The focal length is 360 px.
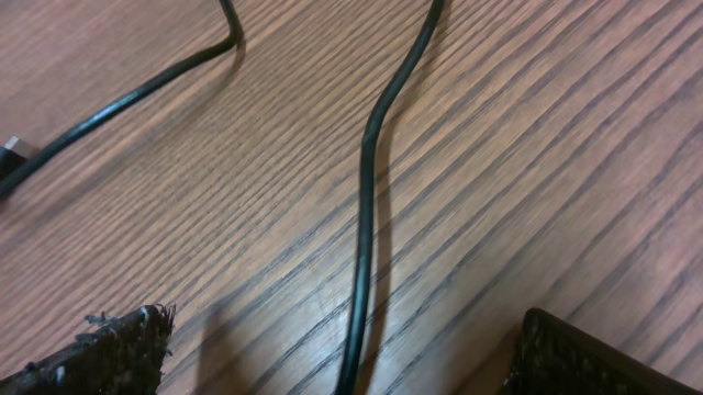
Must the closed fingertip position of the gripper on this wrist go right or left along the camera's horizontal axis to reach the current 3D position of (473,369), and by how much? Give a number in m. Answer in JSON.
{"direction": "right", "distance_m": 0.035}

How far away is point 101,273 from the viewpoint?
0.132 meters

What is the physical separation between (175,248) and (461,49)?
13.2 cm

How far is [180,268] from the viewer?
126mm

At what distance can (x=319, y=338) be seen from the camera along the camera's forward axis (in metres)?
0.108

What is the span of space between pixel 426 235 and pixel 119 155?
133mm

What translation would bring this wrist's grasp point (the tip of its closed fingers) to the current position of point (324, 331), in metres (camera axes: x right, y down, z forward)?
(-0.007, 0.007, 0.013)

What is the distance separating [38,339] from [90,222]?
44 mm

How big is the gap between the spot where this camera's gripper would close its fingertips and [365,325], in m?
0.007

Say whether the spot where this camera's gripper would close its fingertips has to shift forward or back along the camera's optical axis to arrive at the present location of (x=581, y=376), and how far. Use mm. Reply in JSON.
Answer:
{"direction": "back", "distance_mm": 23}

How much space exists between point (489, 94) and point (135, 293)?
14.5cm

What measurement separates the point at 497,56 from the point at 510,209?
61 mm

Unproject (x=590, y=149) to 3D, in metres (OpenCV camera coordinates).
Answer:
(0.078, -0.015, 0.113)

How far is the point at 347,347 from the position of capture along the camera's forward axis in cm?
9.7

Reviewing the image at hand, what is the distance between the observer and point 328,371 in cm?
10.4

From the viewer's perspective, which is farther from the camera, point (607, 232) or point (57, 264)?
point (57, 264)

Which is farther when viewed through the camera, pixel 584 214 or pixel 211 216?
pixel 211 216

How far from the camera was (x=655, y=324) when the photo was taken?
93 millimetres

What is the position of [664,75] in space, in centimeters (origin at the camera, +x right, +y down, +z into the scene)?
(10.6, -4.0, 11.8)

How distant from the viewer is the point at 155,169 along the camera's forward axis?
145 mm

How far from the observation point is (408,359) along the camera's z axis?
101mm

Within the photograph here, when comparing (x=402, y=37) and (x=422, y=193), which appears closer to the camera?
(x=422, y=193)

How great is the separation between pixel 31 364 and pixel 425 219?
145 mm

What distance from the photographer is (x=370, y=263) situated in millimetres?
104

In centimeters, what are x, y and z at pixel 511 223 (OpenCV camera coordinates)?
(5.0, 0.8, 11.0)
